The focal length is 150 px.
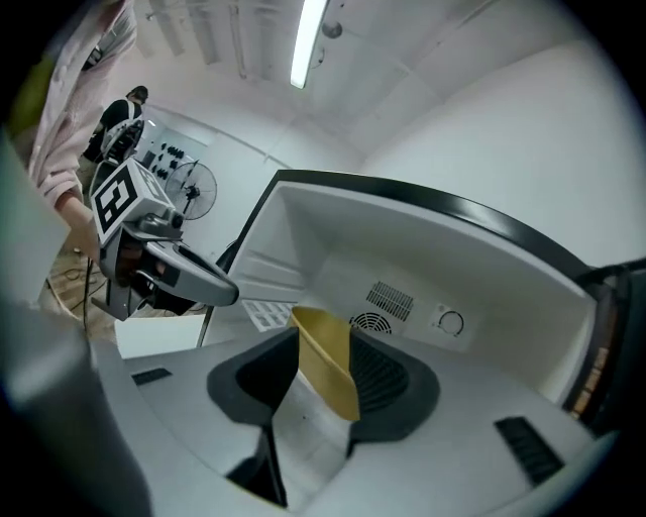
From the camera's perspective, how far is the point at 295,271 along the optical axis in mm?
306

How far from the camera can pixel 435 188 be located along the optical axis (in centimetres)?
70.9

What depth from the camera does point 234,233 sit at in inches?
84.04

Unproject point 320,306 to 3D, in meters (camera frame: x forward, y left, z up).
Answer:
(0.345, 0.008, -0.119)

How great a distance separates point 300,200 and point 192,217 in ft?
8.667

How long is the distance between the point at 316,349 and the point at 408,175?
1313 millimetres

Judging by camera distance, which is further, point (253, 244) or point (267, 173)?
point (267, 173)

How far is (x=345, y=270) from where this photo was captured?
344mm

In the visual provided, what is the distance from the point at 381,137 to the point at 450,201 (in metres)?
2.504

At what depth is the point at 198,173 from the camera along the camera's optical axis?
179.6 cm

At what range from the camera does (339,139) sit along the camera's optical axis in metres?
2.274

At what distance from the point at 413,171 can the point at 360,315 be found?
118.7cm

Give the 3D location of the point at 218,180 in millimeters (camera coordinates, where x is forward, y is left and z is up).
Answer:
(1934, 1624, 1162)

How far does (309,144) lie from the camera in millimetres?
2188

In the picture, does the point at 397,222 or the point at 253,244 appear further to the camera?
the point at 253,244

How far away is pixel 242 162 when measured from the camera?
198.6 centimetres

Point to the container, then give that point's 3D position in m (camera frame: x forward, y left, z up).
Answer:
[325, 358], at (0.142, -0.002, -0.108)

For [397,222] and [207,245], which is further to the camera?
[207,245]
